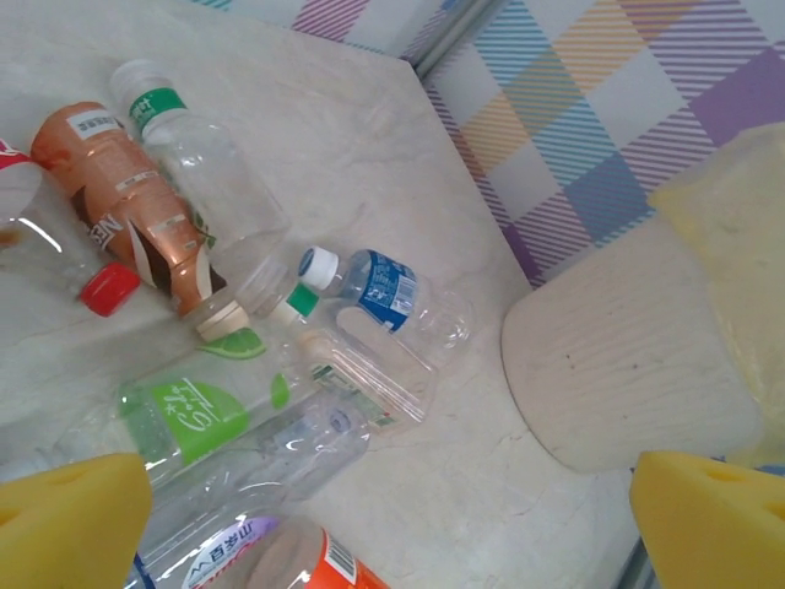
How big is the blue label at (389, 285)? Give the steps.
Physical size: about 5.1 cm
Edges: (381, 322), (395, 261)
Size in pixels = sqrt((395 - 381)^2 + (322 - 261)^2) = 63 px
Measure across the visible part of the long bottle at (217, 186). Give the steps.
Physical size: about 17.6 cm
Edges: (141, 59), (261, 260)
Size in pixels = sqrt((261 - 141)^2 + (260 - 59)^2) = 234 px
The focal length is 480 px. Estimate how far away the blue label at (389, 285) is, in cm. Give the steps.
Distance = focal length * physical size / size in pixels = 480 * 5.1 / 63 = 38.9 cm
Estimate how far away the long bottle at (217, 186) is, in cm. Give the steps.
Distance = focal length * physical size / size in pixels = 480 * 17.6 / 234 = 36.1 cm
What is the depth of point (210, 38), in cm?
47.3
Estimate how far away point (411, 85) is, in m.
0.698
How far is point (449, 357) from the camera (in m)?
0.479
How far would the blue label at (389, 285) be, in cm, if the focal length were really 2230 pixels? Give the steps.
Distance = focal length * physical size / size in pixels = 2230 * 5.1 / 63 = 180.5 cm
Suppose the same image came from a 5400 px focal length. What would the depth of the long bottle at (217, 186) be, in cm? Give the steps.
Distance = focal length * physical size / size in pixels = 5400 * 17.6 / 234 = 406.2 cm
